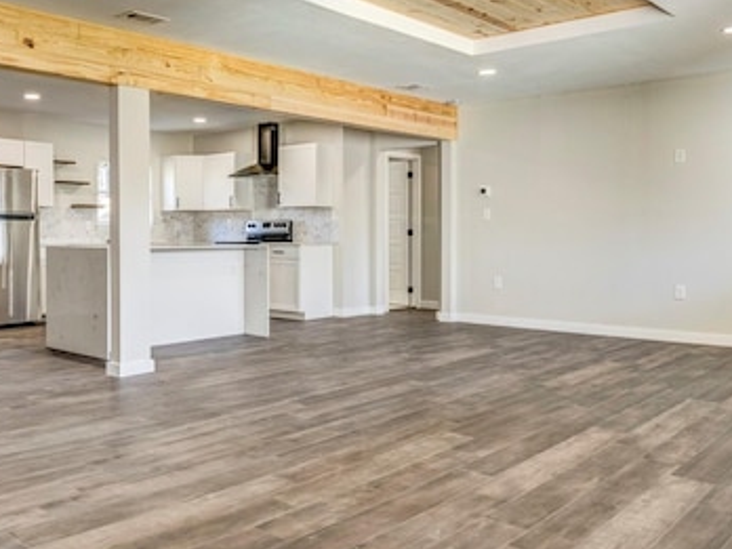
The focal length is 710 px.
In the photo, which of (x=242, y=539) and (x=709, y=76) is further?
(x=709, y=76)

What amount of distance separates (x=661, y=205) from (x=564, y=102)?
141 cm

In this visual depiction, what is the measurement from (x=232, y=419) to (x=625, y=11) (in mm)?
3756

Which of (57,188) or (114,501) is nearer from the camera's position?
(114,501)

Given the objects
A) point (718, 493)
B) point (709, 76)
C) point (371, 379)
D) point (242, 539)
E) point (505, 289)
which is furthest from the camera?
point (505, 289)

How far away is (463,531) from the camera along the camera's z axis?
8.64 feet

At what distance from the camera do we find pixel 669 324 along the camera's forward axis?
7157 millimetres

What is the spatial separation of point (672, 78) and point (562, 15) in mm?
2187

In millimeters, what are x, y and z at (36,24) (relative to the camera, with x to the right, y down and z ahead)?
(-2069, -1573, 4156)

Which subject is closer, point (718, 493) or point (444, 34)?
point (718, 493)

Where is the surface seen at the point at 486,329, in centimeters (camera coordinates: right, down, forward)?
(123, 55, 780)

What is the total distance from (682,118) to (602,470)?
15.3 feet

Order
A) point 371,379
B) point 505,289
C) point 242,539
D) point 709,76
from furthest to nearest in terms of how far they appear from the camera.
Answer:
1. point 505,289
2. point 709,76
3. point 371,379
4. point 242,539

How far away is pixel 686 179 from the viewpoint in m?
6.95

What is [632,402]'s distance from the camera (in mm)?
4596

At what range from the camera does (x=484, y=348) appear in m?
6.53

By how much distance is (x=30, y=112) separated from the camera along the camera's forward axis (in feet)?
26.0

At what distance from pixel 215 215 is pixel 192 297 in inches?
136

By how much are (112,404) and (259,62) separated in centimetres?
300

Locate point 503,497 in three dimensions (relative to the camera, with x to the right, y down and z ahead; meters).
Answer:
(0.52, 0.86, 2.97)

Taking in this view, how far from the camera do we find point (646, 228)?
283 inches

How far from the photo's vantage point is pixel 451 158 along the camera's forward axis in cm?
840

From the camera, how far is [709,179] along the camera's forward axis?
22.5 feet
